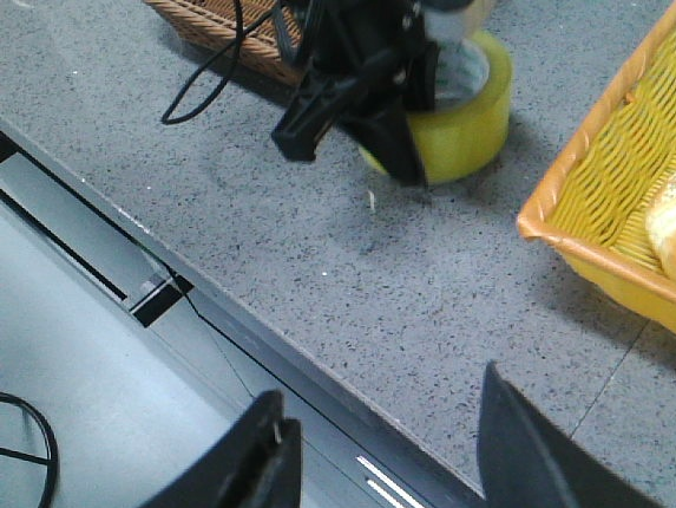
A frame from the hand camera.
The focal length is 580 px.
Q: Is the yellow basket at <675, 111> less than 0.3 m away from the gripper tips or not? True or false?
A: false
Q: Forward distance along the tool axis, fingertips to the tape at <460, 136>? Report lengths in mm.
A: The tape at <460, 136> is 277 mm ahead.
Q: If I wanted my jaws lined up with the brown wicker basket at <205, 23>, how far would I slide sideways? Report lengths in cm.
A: It's 13.4 cm to the left.
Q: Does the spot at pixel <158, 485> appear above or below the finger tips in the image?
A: The spot at pixel <158, 485> appears below the finger tips in the image.
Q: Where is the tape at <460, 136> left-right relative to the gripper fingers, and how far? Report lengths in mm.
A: Approximately 50 mm to the right.
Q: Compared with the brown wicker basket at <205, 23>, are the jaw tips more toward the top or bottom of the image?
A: The jaw tips are nearer the bottom of the image than the brown wicker basket at <205, 23>.
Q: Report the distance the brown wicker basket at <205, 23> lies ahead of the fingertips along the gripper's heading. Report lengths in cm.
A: Around 38.5 cm to go.
